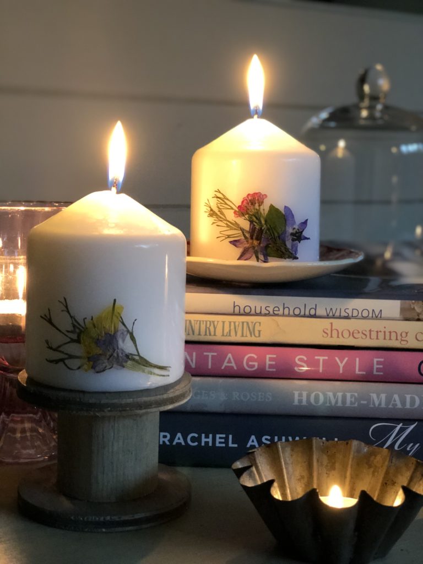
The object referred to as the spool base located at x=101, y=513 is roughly 8.0 cm long.
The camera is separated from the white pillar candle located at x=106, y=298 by 51.5 cm.
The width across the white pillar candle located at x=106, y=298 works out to 7.2 cm.
